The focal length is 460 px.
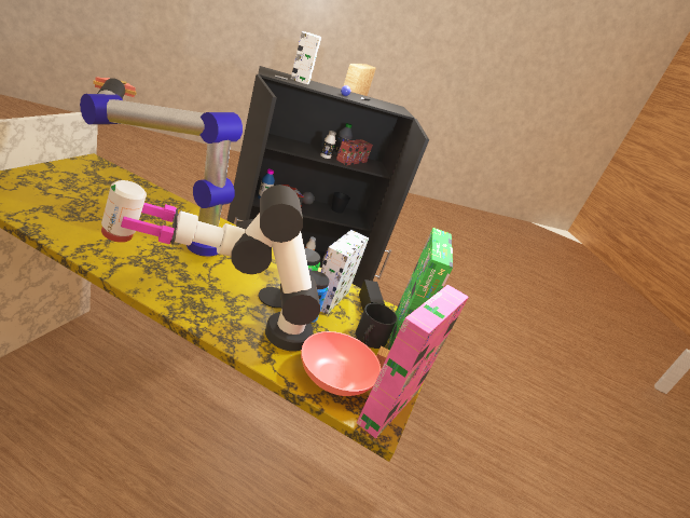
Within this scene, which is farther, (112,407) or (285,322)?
(112,407)

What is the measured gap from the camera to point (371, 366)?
1104 mm

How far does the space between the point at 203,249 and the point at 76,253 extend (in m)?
0.326

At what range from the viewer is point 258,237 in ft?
3.223

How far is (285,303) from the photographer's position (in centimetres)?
104.4

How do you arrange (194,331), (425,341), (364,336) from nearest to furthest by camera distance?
1. (425,341)
2. (194,331)
3. (364,336)

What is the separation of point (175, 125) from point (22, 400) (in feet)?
3.865

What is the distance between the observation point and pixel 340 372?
3.598 ft

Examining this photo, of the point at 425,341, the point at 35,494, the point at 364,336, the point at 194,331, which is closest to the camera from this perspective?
the point at 425,341

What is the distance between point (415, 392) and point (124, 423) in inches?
45.37

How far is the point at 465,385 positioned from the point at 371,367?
151.9 cm

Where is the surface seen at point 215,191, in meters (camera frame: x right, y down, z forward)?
(-0.355, -0.184, 1.252)

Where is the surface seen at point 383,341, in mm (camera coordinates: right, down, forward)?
(99, 216, 1220)

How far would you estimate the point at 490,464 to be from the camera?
2.044 m

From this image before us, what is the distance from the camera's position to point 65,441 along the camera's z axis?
1.527m

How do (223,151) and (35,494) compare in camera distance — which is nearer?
(223,151)

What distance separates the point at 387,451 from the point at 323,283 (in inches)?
16.67

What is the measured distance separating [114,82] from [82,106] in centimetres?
16.6

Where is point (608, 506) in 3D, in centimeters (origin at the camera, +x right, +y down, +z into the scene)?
(113.3, 106.6, 205.3)

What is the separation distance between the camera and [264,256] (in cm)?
100.3

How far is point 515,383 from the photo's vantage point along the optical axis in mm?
2608

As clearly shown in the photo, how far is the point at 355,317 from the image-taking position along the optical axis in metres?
1.315

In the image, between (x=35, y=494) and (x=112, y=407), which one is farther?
(x=112, y=407)
